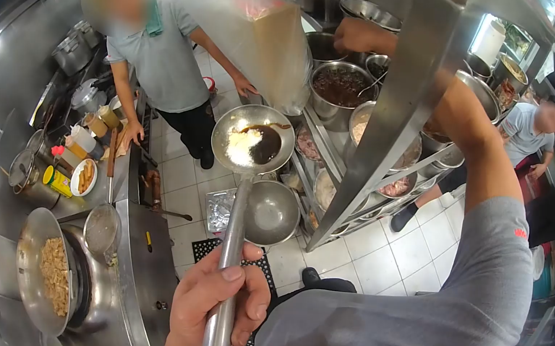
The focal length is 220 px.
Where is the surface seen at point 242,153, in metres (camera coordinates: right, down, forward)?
(-0.059, -0.033, 0.369)

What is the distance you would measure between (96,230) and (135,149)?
43.9 centimetres

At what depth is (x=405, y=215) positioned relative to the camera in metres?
1.43

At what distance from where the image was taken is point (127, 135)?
889 millimetres

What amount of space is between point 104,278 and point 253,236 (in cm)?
73.3

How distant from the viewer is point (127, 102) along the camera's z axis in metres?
0.85

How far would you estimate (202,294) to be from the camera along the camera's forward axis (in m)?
0.15

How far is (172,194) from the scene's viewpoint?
1.58 m

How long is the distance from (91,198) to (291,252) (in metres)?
1.21

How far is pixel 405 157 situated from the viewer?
338mm

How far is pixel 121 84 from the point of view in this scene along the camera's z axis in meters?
0.81

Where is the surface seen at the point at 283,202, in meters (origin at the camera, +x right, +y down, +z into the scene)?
(0.030, 0.147, 1.101)

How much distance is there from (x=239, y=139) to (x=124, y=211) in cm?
70.4

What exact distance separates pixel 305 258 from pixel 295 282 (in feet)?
0.58

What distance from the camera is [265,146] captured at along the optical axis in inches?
14.79

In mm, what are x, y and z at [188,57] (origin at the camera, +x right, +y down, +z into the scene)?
(-399, -515, 845)

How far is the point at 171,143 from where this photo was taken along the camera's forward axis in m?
1.81
